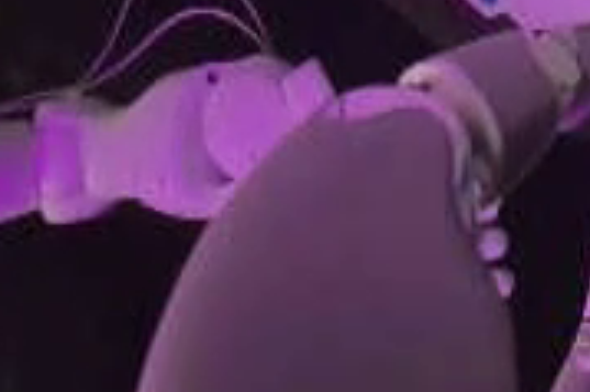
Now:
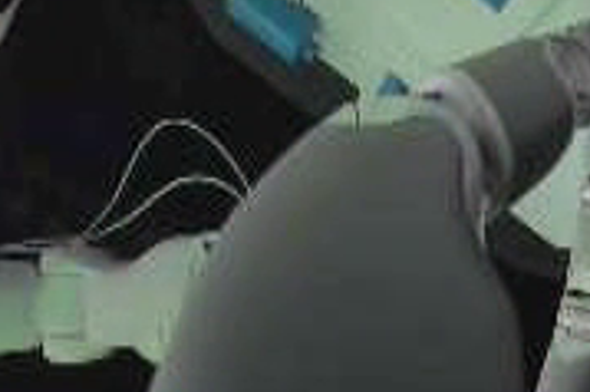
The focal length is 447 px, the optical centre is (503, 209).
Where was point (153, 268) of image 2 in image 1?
[154, 107]
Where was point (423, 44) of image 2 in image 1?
out of view
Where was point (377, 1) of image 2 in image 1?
out of view
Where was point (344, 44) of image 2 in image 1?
out of view
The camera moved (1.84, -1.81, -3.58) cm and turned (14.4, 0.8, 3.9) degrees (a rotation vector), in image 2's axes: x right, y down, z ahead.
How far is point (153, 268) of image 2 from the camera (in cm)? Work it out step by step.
Match in image 1: (154, 107)
Lens distortion: too large to triangulate
Estimated depth ≈ 35.7 cm
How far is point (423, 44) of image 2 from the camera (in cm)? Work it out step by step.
Match in image 1: out of view, so can't triangulate
Estimated depth ≈ 21.8 cm
